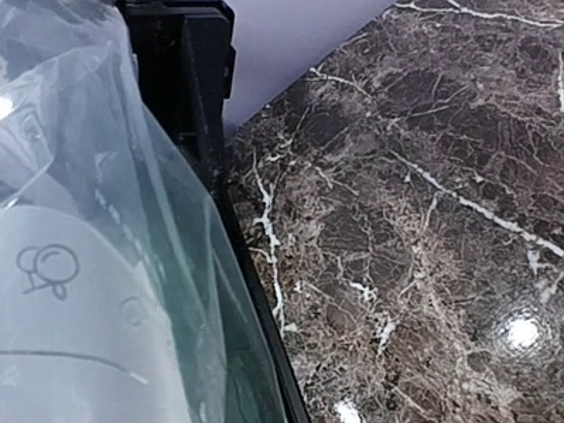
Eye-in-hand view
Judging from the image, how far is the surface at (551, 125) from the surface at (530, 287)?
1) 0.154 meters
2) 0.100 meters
1)

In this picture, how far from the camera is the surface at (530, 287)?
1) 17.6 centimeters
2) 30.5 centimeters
2)

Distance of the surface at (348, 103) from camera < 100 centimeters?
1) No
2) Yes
2)

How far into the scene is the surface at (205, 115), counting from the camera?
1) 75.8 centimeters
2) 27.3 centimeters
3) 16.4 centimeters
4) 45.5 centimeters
3)

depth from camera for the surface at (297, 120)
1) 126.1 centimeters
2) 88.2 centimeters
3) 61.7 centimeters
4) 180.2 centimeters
3)

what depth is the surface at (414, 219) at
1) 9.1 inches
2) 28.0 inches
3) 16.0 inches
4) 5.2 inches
3)

